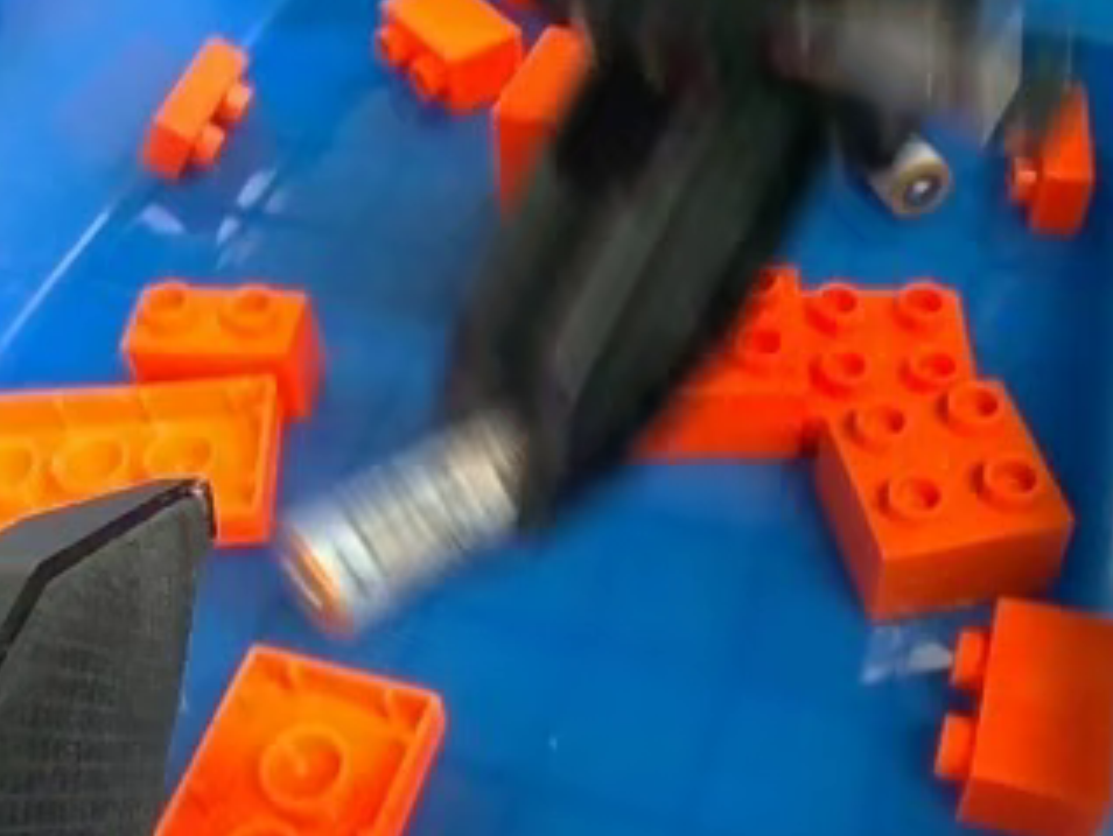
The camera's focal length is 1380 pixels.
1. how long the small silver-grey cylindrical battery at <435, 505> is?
3.4 centimeters
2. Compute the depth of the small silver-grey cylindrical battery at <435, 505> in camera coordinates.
17.7 centimeters
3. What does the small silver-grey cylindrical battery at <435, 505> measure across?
1.6 centimeters
